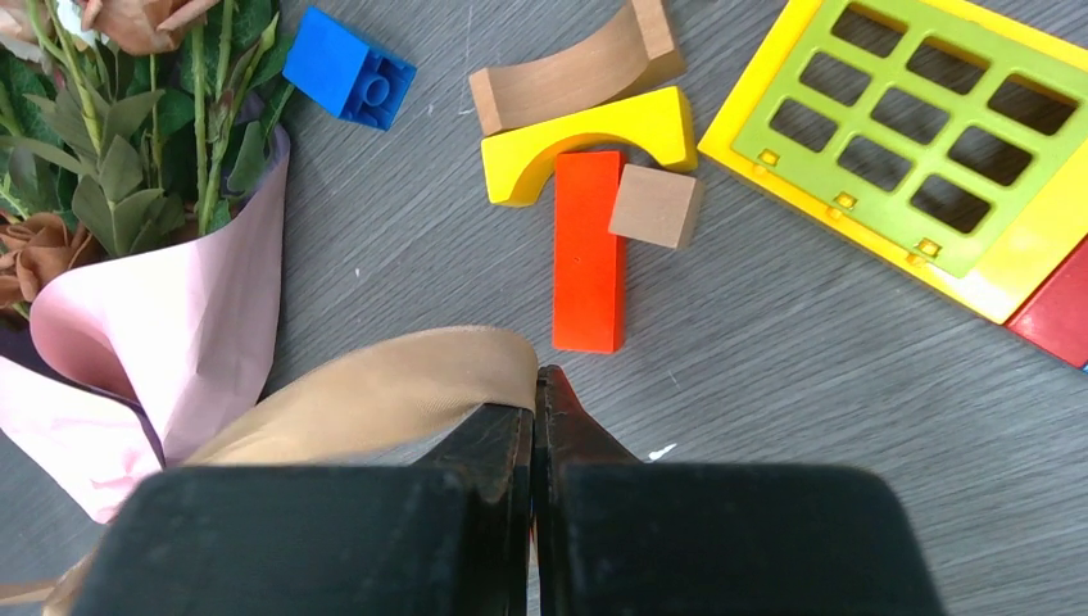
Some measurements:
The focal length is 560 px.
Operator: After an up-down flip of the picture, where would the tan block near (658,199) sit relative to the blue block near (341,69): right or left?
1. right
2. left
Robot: 1. right
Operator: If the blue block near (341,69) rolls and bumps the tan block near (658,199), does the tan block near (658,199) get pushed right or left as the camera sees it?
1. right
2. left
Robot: 1. right
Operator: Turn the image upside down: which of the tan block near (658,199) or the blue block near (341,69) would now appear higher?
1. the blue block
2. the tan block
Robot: 2. the tan block
